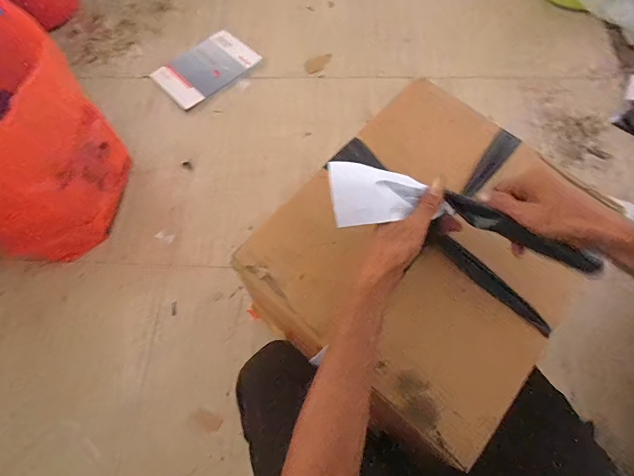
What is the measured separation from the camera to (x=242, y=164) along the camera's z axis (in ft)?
3.10

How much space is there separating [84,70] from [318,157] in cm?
77.9

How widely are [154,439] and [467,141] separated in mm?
779

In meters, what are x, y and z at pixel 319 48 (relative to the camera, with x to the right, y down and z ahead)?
(0.008, -0.565, 1.095)

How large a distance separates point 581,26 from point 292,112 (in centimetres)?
87.4

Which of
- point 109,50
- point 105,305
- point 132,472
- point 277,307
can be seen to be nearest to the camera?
point 277,307

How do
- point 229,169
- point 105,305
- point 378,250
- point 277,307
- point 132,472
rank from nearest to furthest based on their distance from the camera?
point 378,250 → point 277,307 → point 132,472 → point 105,305 → point 229,169

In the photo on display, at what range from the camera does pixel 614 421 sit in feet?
2.23

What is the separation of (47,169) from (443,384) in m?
0.79

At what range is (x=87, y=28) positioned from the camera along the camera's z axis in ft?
3.86

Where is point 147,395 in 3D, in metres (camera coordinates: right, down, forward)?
(-0.347, 0.321, 0.749)

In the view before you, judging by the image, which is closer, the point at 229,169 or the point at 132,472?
the point at 132,472

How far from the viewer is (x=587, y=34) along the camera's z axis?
1.04 metres

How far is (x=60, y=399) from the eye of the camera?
771 millimetres

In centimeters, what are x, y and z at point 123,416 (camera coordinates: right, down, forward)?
(-38.7, 35.7, 73.3)

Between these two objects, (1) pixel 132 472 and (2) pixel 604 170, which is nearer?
(1) pixel 132 472

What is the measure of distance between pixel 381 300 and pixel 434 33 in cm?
101.4

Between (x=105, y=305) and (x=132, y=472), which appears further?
(x=105, y=305)

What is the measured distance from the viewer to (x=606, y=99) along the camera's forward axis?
956mm

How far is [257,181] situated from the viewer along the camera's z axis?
0.93 m

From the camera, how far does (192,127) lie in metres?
0.99

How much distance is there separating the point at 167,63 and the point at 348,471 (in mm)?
1150

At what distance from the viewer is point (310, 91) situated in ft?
3.31
